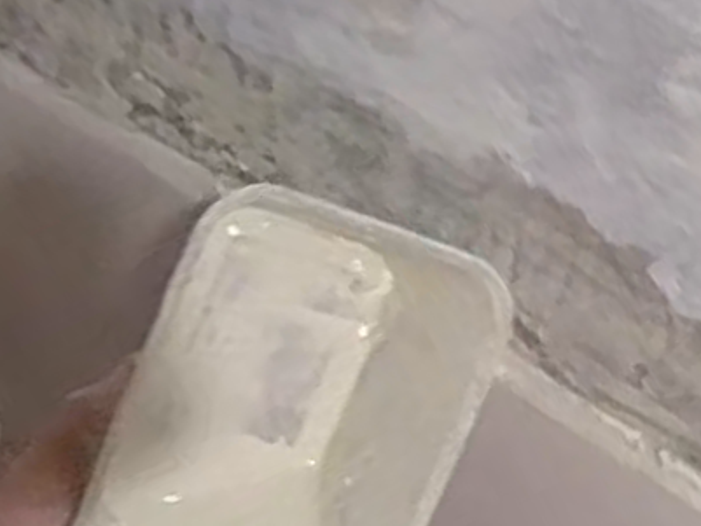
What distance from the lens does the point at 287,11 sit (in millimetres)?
489

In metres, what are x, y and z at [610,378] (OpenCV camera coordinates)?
(0.108, 0.048, 0.516)

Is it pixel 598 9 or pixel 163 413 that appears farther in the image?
pixel 163 413

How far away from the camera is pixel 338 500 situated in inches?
19.44

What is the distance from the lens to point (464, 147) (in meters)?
0.479

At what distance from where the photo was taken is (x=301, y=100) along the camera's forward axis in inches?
20.53

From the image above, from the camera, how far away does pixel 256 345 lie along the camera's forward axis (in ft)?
1.617

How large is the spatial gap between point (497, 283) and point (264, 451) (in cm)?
13.1

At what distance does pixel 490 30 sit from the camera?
1.409ft

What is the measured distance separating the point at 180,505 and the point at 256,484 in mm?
31

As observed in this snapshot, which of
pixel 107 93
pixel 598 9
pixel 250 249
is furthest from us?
pixel 107 93

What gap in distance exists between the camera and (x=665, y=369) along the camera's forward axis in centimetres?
49.0

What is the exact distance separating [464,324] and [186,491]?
0.134 metres

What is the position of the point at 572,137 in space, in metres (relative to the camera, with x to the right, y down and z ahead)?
(0.078, -0.044, 0.440)

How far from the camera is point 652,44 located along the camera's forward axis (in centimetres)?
39.1

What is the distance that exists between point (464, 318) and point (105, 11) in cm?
23.0

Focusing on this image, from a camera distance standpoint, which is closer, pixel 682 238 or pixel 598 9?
pixel 598 9

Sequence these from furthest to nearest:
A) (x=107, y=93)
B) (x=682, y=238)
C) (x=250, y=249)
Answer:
(x=107, y=93)
(x=250, y=249)
(x=682, y=238)

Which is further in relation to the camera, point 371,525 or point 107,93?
point 107,93

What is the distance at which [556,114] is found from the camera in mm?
438

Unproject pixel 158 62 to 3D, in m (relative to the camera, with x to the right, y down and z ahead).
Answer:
(-0.086, -0.090, 0.568)

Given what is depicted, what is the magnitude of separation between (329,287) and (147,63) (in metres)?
0.150

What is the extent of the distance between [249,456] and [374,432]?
53 millimetres
